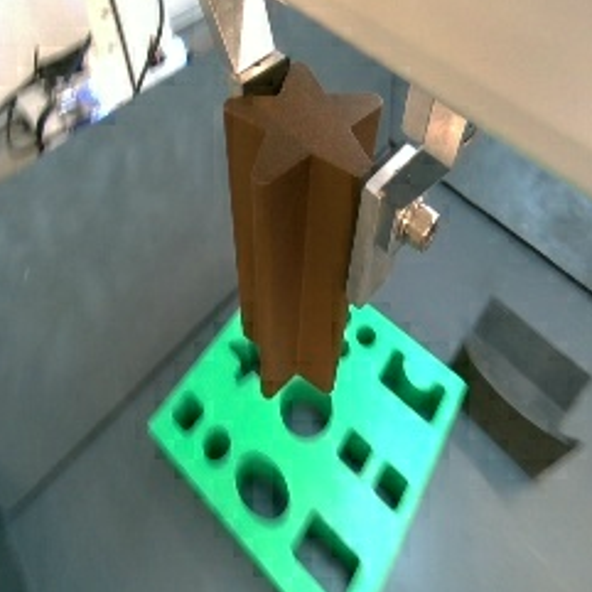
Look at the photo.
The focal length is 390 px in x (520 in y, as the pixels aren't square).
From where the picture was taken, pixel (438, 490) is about 40.2 centimetres away.
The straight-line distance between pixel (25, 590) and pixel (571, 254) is 70.0 centimetres.
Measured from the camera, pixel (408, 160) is 11.3 centimetres away.
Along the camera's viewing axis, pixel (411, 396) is 41.2 centimetres out.
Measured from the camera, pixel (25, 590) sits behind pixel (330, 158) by 22.7 centimetres.
